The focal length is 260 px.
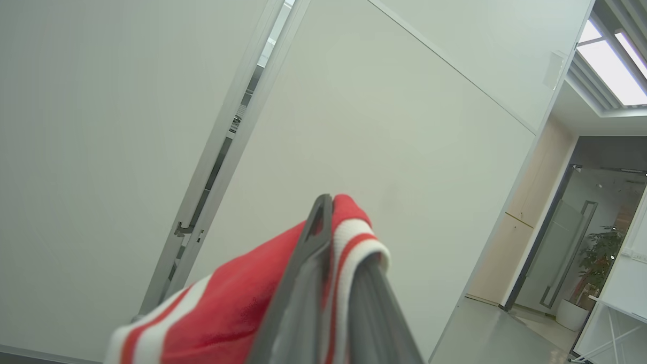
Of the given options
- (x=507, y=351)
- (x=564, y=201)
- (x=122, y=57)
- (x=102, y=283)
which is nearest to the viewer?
(x=122, y=57)

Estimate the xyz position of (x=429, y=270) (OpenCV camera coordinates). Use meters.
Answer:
(0.374, 0.312, 0.920)

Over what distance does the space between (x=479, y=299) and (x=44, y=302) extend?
391.1cm

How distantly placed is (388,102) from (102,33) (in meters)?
0.703

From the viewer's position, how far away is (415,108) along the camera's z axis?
2.619 ft

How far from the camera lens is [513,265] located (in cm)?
333.5

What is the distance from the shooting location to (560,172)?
3303mm

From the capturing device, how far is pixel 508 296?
3.349m

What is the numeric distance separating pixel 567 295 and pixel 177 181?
5.154 metres

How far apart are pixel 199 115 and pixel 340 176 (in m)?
0.399

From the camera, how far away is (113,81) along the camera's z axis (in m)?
0.556

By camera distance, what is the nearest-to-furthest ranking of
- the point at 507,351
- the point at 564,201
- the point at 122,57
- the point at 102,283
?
the point at 122,57 < the point at 102,283 < the point at 507,351 < the point at 564,201

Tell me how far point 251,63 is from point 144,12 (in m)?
0.242

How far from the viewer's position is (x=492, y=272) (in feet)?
10.564

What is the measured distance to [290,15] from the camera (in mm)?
649

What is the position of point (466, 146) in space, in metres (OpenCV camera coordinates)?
(0.485, -0.122, 0.884)

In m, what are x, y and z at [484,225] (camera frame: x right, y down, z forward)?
(0.602, 0.165, 0.973)

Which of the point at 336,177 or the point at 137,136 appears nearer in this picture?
the point at 137,136

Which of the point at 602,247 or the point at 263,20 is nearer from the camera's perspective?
the point at 263,20

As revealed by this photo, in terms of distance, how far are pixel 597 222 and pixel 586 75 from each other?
2.367m

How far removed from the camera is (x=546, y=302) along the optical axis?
3.609 meters

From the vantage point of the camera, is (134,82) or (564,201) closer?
(134,82)

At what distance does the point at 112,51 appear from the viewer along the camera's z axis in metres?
0.545
